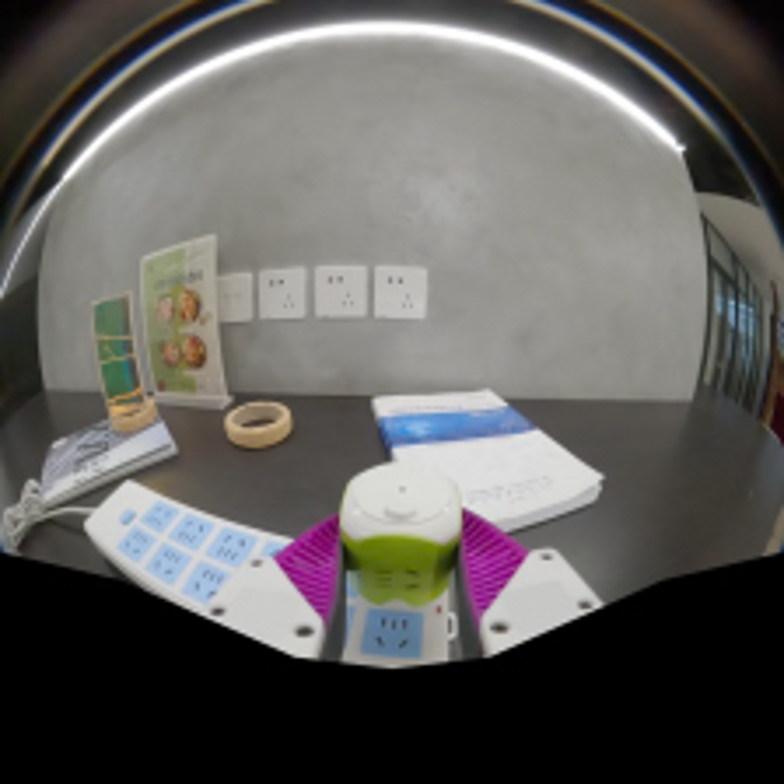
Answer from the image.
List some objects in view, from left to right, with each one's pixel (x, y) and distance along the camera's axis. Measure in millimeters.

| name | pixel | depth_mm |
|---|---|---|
| white wall socket | [232, 292] | 481 |
| white wall socket | [281, 292] | 487 |
| masking tape roll | [281, 425] | 397 |
| white wall socket | [341, 292] | 492 |
| white power strip | [393, 635] | 137 |
| white wall socket | [400, 292] | 496 |
| white paperback book | [505, 467] | 325 |

